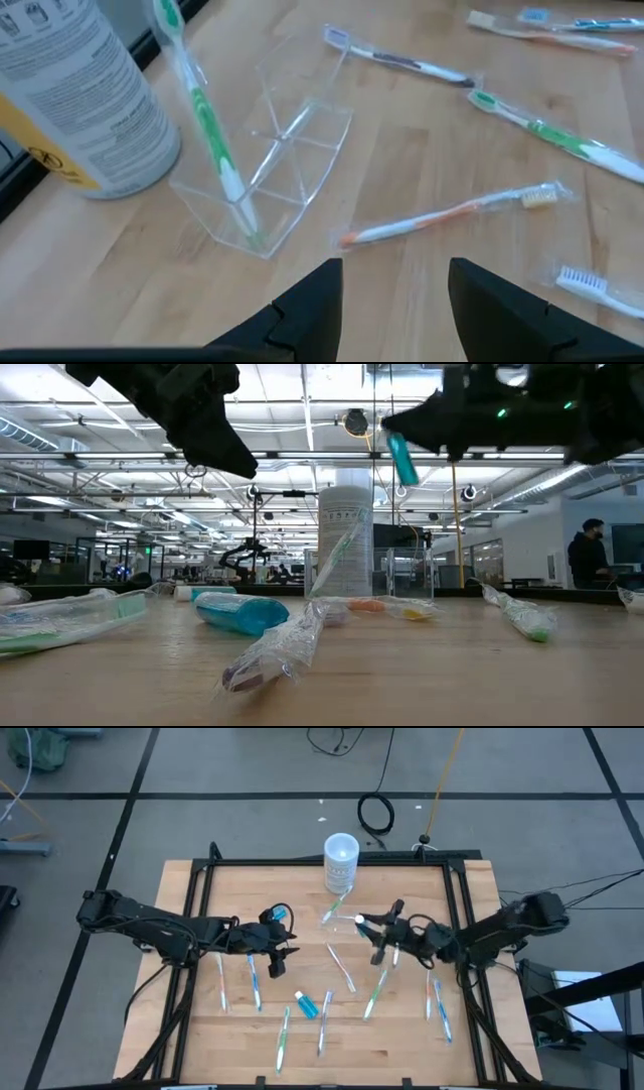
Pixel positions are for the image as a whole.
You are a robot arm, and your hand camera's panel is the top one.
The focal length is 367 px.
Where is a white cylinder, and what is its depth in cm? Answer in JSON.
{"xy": [75, 91], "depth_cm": 24.5}
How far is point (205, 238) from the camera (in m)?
0.300
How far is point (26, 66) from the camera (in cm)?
22.1
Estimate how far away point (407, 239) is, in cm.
29.1
